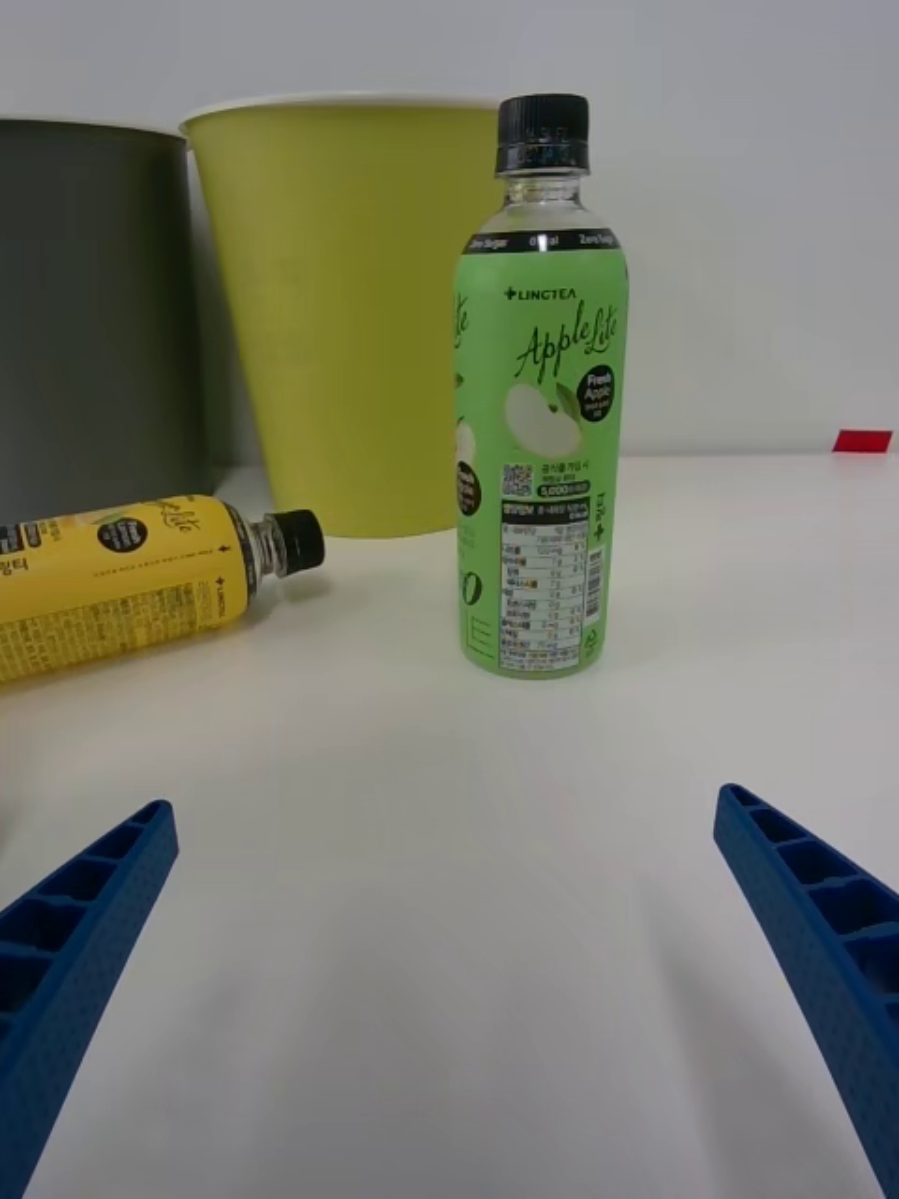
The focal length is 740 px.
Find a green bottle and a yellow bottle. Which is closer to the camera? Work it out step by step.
Green bottle: pixel (540, 403), depth ~ 25.3 cm
Yellow bottle: pixel (143, 583), depth ~ 30.9 cm
Comparison: 25.3 < 30.9
Closer: green bottle
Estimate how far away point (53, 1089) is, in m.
0.10
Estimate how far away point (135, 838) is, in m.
0.14
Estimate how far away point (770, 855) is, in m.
0.12
